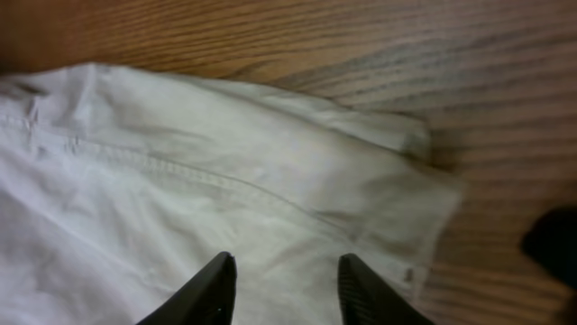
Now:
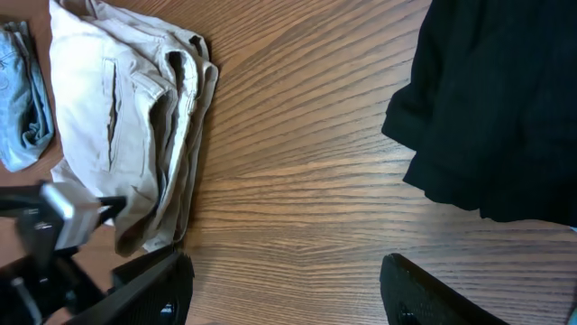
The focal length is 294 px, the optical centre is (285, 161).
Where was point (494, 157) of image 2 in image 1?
out of view
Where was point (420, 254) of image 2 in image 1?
out of view
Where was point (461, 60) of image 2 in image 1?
out of view
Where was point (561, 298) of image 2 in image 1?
out of view
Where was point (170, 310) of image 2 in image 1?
on the gripper
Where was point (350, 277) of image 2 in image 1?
out of view
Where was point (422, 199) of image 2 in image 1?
out of view
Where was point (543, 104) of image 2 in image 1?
out of view
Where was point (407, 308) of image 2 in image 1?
on the gripper
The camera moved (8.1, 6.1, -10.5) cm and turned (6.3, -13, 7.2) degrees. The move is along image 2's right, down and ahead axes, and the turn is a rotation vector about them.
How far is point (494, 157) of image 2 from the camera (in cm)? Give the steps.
Match in image 1: out of view, so can't triangulate
Depth by eye ≈ 15.6 cm
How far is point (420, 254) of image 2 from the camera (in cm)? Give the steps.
Match in image 1: out of view, so can't triangulate
Depth by eye ≈ 21.3 cm
